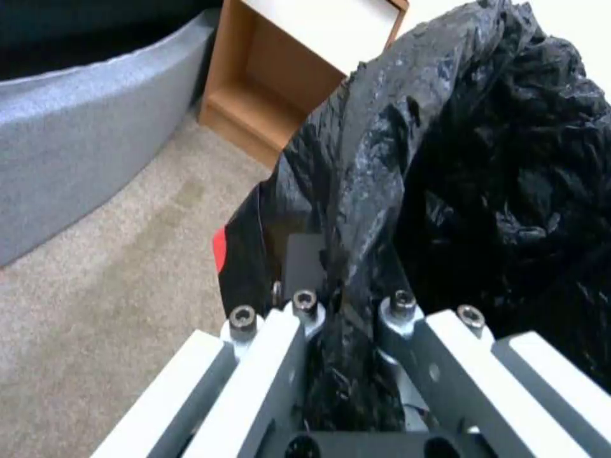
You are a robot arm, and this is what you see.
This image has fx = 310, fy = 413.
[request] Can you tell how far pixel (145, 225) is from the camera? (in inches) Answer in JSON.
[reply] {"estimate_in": 22.5}
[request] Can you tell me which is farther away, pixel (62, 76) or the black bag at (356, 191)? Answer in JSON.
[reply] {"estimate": "pixel (62, 76)"}
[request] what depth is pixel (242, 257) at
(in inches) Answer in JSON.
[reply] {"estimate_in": 6.0}
